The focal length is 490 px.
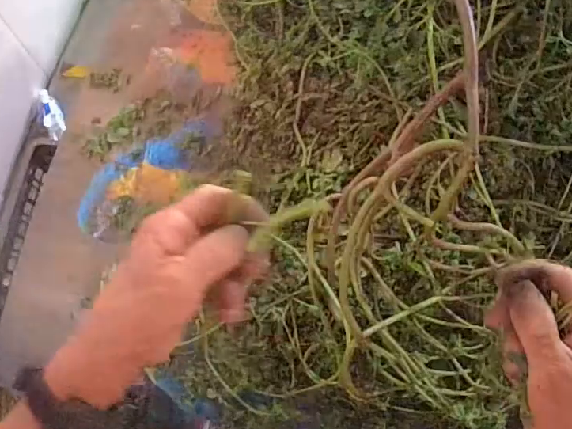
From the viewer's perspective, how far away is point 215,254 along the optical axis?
269mm

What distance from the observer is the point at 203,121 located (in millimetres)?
486

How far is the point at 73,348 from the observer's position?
23.7 centimetres

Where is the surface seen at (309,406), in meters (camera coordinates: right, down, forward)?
(0.023, 0.164, 0.396)

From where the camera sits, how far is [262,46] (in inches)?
19.52

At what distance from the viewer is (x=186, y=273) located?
10.01 inches

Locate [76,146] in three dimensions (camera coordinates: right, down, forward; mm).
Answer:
(-219, -75, 477)

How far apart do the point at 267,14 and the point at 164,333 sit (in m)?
0.380

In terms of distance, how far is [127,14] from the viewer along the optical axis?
1.784 ft

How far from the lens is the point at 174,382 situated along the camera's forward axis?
408mm

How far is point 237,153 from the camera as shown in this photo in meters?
0.469

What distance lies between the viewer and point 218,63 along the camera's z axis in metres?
0.504

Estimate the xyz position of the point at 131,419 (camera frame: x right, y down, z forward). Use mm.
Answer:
(-96, 130, 278)

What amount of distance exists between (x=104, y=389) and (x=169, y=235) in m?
0.094
